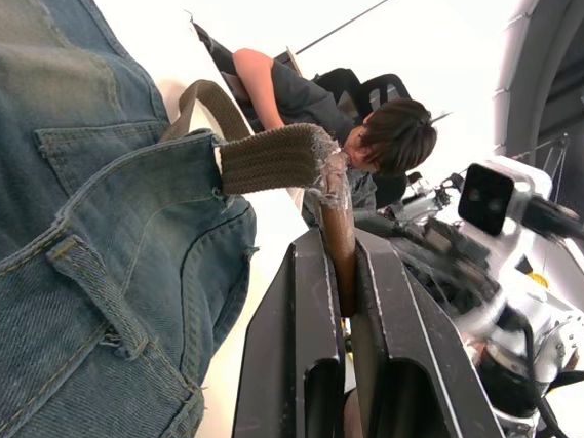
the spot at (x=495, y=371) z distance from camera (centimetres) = 29.3
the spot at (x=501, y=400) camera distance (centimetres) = 29.3
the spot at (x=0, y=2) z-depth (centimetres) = 22.2
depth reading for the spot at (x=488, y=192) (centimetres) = 24.8
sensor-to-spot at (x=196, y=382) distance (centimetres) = 21.8
